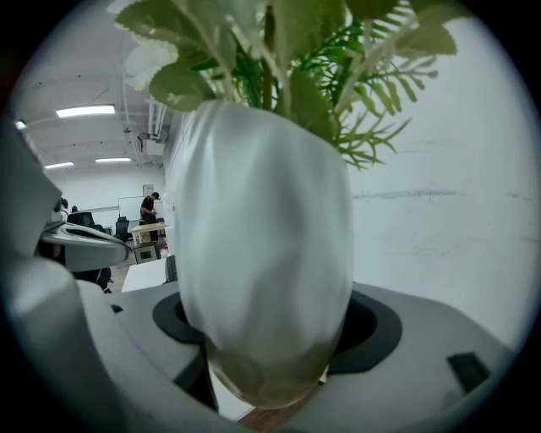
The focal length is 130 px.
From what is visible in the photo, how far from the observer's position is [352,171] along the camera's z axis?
31.0 centimetres

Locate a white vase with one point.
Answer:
(266,254)

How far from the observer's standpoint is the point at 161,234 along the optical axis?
3633 mm

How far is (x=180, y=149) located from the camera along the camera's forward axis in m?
1.85

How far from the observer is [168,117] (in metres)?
2.46

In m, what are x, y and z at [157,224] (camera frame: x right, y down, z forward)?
(-3.200, 0.257, 2.879)

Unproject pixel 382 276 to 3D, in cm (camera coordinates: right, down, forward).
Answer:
(31.1, 17.3, 27.1)

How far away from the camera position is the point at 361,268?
31.3 centimetres

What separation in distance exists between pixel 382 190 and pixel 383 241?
0.13 m

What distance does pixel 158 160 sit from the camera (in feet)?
13.19

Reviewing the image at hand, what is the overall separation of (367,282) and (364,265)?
0.193 ft

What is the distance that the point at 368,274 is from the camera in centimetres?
29.9

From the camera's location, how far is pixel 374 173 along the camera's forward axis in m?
0.27

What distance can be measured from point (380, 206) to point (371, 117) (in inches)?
9.74
